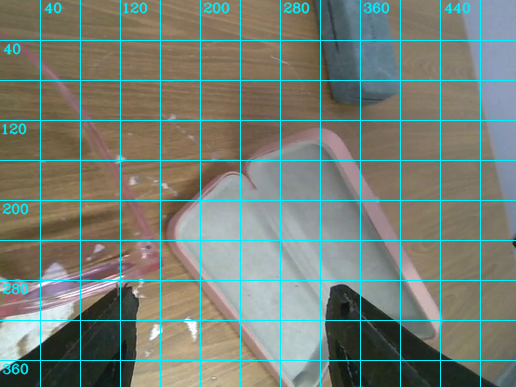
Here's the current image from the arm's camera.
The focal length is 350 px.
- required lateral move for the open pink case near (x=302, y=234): right
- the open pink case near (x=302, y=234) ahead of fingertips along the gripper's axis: 15.0 cm
